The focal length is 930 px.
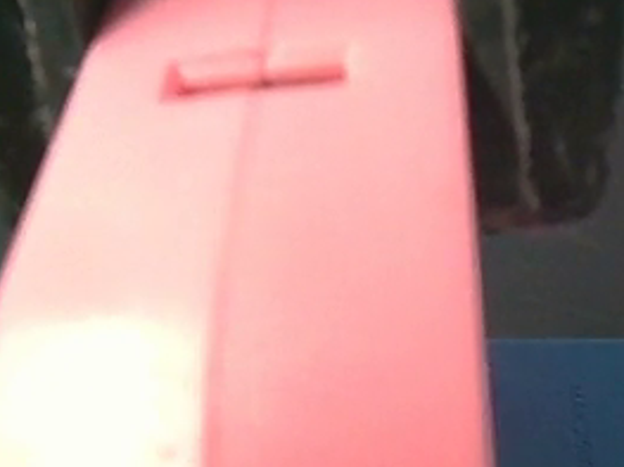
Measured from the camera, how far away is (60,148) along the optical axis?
0.139ft

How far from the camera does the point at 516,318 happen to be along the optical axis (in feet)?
0.70

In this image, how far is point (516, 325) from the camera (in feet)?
0.70

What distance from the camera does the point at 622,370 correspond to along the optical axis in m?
0.10

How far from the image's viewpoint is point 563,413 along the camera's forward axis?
0.09 m

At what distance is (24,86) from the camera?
4.4 cm
